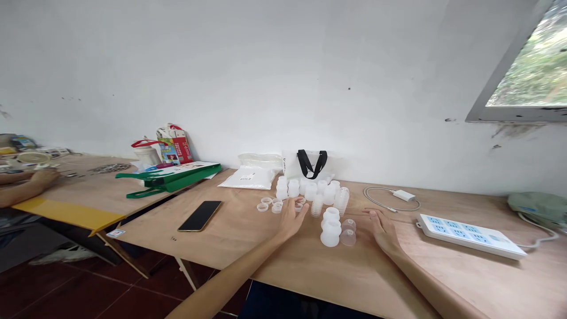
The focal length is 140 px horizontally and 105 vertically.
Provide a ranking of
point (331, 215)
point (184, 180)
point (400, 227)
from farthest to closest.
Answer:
point (184, 180)
point (400, 227)
point (331, 215)

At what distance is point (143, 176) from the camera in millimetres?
654

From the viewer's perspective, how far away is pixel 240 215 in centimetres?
52.3

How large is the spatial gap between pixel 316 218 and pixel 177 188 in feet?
2.253

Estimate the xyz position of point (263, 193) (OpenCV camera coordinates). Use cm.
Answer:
(-11.4, 20.5, 68.3)

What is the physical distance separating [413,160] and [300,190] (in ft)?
1.808

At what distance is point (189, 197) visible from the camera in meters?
0.654

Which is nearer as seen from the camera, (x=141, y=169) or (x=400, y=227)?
(x=400, y=227)

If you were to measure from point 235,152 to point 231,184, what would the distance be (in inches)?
11.69

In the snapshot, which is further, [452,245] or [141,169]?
[141,169]

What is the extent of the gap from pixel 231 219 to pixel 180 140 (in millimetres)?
752

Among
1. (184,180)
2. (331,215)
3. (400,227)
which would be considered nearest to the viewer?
(331,215)

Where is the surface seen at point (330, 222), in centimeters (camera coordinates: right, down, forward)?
(11.4, 21.7, 37.9)

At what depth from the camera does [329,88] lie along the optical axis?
24.01 inches

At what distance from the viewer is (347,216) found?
0.526 meters

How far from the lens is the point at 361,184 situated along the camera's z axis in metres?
0.759

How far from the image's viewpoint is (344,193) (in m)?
0.484

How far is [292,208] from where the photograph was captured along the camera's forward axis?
42.3cm

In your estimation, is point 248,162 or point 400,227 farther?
point 248,162

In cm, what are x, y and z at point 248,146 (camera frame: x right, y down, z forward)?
(-24.1, -11.4, 87.2)

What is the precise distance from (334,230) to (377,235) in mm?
119

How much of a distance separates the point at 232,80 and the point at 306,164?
696 mm

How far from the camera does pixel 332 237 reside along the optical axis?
38.9 centimetres
